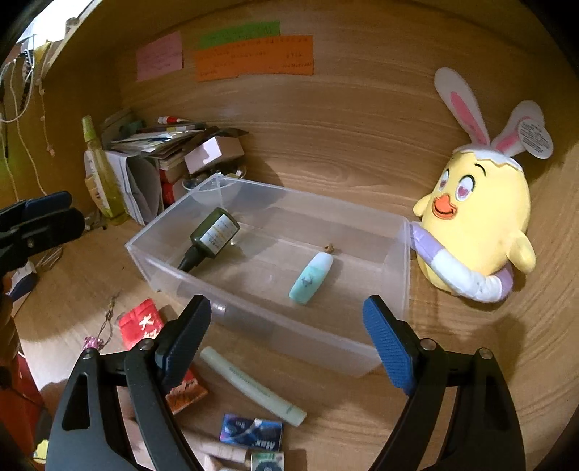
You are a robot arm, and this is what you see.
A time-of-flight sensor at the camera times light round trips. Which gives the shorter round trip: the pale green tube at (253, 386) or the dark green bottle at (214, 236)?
The pale green tube.
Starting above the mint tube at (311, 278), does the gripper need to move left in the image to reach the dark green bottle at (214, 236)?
Yes.
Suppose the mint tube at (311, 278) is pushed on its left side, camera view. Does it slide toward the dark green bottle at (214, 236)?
No.
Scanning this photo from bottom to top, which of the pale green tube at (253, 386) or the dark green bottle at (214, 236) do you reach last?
The dark green bottle.
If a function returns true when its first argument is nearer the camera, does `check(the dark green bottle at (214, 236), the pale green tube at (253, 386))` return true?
No.
